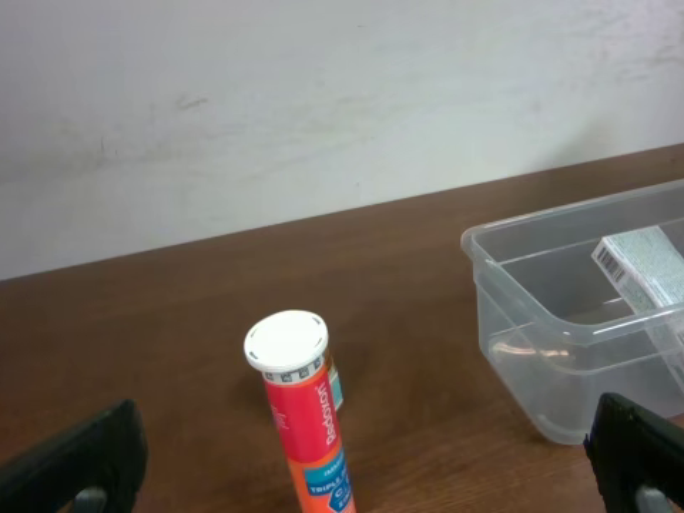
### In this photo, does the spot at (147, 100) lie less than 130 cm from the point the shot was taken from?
yes

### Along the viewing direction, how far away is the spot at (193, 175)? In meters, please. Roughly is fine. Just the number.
0.59

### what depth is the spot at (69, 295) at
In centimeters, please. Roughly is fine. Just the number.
54

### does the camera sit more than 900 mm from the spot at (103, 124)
no

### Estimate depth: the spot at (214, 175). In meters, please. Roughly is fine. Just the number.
0.59

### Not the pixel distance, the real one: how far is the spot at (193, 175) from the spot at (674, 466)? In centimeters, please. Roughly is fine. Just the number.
59

